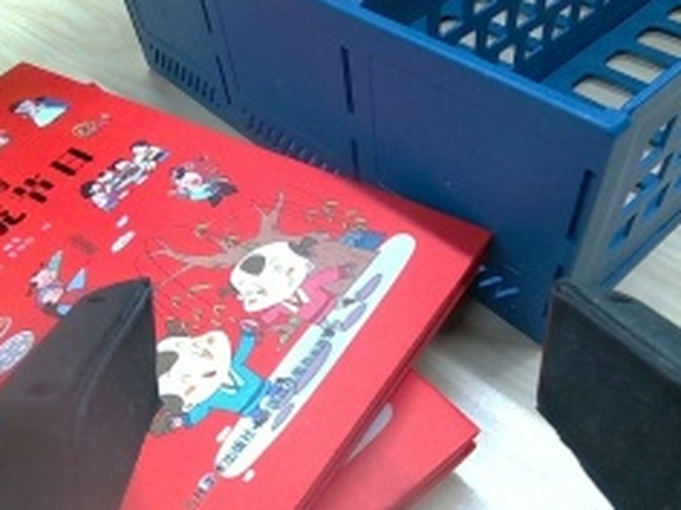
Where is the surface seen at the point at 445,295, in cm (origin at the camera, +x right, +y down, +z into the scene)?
(2.9, 1.1, 17.7)

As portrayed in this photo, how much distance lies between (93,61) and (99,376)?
32.1 cm

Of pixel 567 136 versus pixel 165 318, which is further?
pixel 165 318

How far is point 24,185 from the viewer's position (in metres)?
0.23

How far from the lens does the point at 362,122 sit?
208 mm

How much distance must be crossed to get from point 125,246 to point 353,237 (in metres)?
0.08

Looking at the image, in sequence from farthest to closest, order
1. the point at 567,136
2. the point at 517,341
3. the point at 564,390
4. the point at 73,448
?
the point at 517,341 → the point at 567,136 → the point at 564,390 → the point at 73,448

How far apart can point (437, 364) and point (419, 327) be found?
4.0 centimetres

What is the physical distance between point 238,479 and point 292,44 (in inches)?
5.54

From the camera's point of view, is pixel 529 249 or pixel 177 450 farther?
pixel 529 249

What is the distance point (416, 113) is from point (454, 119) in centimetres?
1.4

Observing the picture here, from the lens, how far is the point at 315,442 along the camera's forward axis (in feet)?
0.50

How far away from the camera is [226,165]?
22.5cm

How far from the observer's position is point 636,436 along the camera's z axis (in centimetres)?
8.0

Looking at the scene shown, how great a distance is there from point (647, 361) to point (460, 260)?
108 millimetres

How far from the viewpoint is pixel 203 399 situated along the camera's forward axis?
0.16 metres

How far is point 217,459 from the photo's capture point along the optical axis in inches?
5.97

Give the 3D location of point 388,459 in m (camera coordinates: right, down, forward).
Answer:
(0.012, 0.052, 0.159)

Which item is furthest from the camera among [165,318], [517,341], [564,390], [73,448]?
[517,341]

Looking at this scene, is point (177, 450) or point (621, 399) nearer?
point (621, 399)

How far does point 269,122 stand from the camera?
0.26 m

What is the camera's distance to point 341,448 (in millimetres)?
153

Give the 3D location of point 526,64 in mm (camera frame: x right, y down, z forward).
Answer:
(77, -79, 271)
